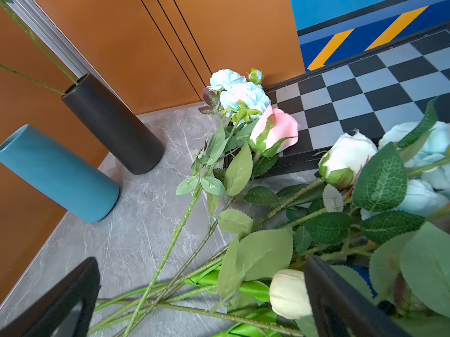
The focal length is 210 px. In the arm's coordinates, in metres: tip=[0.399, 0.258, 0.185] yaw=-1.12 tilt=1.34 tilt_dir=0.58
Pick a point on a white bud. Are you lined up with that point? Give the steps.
White bud: pixel (288, 292)
Spot straight below the gripper: (284, 328)
Offset right in the image ≈ 0.015 m
Offset up in the image ≈ 0.016 m
Image right, in the arm's axes = (cos(yaw), sin(yaw)) = (cos(-1.12), sin(-1.12)) = (0.436, -0.900)
Image up, in the arm's axes = (-sin(yaw), cos(yaw)) = (0.900, 0.436)
Move = offset right * image right + offset up * image up = 0.015 * (0.436, -0.900) + 0.016 * (0.900, 0.436) = (0.021, -0.007) m
Target = tip + move = (0.399, 0.258) + (0.021, -0.007) = (0.420, 0.251) m
Length of the move = sqrt(0.021^2 + (-0.007)^2) = 0.022 m
Lined up (within 0.02 m)? 0.022 >= 0.02, so no
